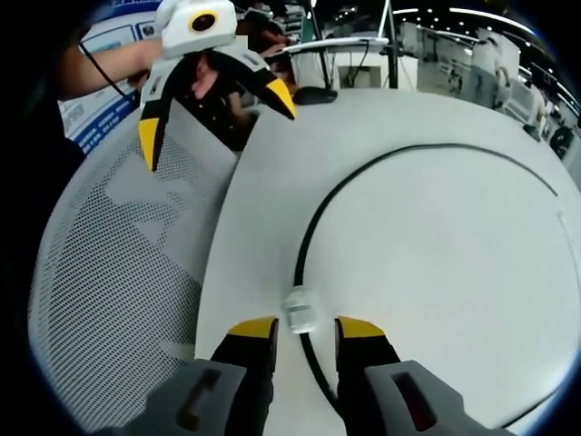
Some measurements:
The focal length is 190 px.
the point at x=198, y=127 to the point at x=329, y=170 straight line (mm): 195
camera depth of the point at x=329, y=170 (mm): 213
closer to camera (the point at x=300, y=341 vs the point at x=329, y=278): point at x=300, y=341
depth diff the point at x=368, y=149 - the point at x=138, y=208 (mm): 72
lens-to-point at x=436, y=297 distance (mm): 113
